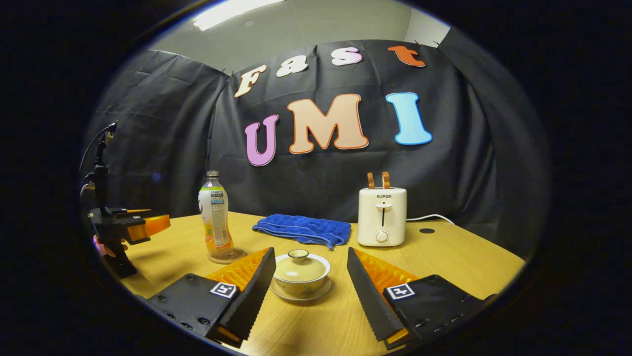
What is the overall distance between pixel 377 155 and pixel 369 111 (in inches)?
9.42

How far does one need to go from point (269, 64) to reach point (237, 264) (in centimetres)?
141.1

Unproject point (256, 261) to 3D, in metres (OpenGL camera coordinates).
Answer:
(-0.048, -0.074, -0.108)

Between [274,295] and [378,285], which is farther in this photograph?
[274,295]

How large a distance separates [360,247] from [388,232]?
9.2cm

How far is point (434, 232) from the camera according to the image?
40.7cm

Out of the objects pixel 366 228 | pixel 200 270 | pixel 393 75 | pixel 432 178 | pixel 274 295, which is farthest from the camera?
pixel 393 75

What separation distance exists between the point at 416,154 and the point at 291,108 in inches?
26.06

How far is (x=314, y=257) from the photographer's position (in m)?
0.226

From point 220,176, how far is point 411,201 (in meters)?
1.098

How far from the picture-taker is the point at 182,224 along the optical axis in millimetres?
487

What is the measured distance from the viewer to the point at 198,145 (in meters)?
0.874

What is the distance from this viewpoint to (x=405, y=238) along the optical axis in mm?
406

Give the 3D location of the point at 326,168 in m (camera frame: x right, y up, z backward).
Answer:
(0.055, 0.067, -0.737)

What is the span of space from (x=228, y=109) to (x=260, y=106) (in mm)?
353

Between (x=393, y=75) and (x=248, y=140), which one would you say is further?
(x=248, y=140)

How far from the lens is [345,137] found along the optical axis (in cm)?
69.2

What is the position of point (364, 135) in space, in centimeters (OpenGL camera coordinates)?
(22.5, 23.5, -66.7)

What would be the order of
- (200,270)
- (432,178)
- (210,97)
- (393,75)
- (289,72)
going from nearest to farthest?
(200,270), (432,178), (393,75), (289,72), (210,97)

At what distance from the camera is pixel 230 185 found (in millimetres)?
929

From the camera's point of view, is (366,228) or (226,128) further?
(226,128)

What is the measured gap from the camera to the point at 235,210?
92.4 cm

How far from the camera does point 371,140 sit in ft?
2.163
